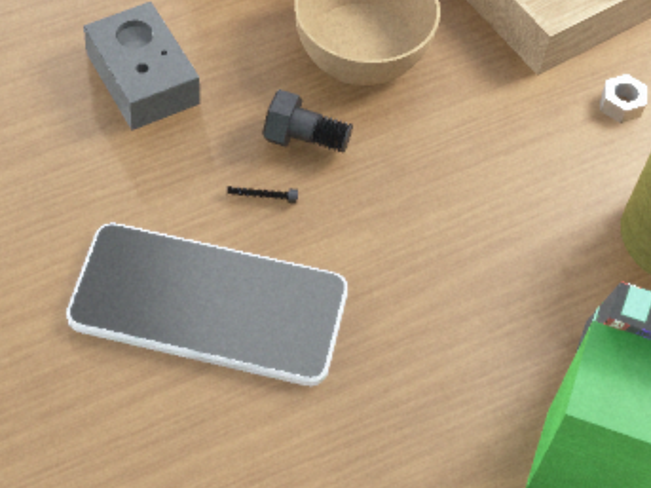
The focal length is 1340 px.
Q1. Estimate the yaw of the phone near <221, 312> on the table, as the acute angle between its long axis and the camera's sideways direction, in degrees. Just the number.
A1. 12

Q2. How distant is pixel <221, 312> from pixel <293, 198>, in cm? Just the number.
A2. 9.2

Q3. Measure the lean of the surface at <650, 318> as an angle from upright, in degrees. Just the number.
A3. 68

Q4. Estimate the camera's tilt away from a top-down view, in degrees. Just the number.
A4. 33

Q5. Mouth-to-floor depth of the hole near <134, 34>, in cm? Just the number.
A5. 0.6

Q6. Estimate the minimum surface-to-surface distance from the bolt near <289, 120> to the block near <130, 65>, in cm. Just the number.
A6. 4.9

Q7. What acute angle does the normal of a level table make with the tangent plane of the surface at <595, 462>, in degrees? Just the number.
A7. 0

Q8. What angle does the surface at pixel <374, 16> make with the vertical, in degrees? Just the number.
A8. 89

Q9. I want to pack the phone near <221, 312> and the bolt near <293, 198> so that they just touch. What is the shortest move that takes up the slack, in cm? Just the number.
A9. 3.9

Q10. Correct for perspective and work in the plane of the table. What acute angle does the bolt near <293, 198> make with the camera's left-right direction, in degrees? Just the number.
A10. 4

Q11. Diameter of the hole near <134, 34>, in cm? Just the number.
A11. 2.4

